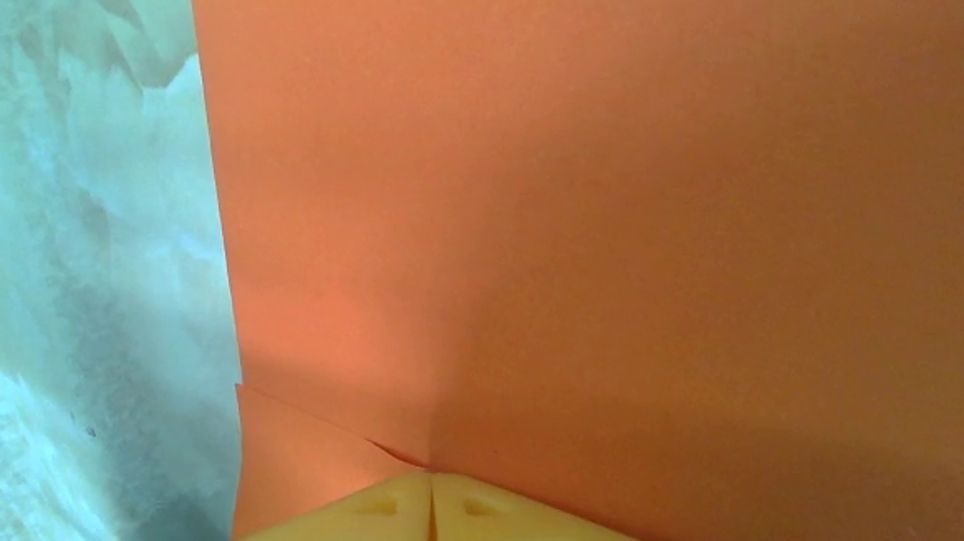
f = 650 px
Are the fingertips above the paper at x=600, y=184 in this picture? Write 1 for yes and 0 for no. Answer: 0
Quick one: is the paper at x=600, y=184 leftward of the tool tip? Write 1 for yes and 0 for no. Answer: 0
